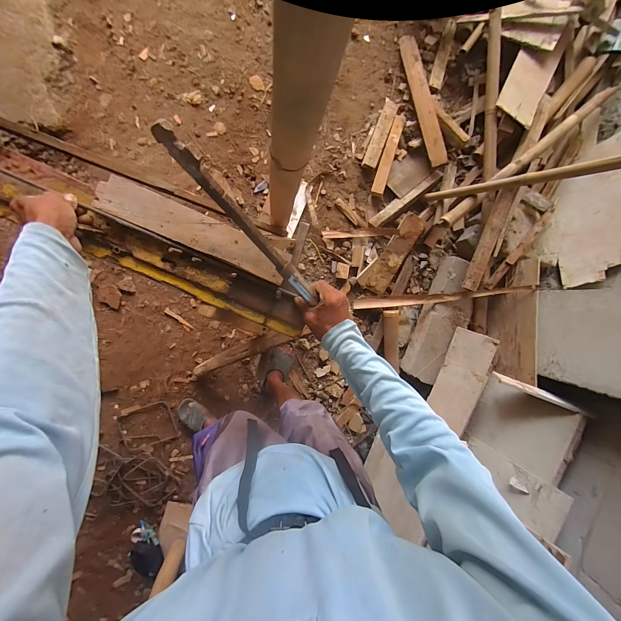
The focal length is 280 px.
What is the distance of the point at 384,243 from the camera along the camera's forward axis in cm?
131.9

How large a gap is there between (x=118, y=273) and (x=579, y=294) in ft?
6.16

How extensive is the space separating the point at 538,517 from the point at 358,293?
1.08 m

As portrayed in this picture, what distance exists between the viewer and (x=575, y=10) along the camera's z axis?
1122mm

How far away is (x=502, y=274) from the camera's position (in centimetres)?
119.9

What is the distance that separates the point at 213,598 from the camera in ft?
0.79

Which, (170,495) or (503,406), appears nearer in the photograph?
(503,406)

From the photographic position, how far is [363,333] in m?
1.38

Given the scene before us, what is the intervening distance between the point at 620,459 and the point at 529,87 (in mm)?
1448

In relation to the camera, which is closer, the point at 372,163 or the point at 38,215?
the point at 38,215

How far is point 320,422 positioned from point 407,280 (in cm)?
84.7

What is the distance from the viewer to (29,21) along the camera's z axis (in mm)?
1016

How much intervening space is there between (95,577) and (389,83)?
8.835ft

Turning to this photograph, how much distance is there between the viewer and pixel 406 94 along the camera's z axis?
4.186 ft

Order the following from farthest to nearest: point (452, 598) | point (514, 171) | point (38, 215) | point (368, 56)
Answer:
point (368, 56), point (514, 171), point (38, 215), point (452, 598)

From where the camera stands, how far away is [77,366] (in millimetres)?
316

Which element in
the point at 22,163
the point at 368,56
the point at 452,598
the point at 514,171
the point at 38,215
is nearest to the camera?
the point at 452,598

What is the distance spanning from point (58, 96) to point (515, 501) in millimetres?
2357

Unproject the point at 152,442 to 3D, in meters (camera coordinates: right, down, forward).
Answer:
(-0.734, 0.616, 1.294)

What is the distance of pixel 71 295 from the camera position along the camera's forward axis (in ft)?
1.17

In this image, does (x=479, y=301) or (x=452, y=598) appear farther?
(x=479, y=301)

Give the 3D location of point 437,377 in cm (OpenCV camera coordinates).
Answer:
(56.3, 29.5, 123.0)

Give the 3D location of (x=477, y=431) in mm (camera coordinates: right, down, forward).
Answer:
(745, 538, 1238)
